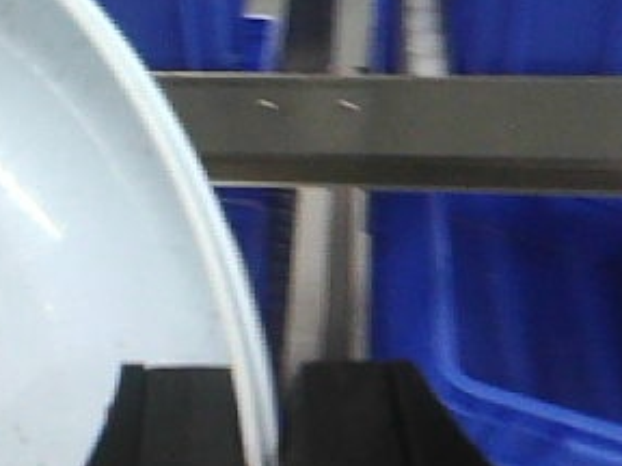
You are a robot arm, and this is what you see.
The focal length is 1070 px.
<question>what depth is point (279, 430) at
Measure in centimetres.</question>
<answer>10.6</answer>
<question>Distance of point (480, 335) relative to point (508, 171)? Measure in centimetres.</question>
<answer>55.6</answer>
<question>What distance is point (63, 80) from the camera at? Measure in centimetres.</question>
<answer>13.9</answer>
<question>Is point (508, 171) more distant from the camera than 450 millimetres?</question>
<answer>Yes</answer>
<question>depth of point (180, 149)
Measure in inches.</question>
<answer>4.4</answer>
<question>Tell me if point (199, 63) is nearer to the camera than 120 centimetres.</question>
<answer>Yes</answer>
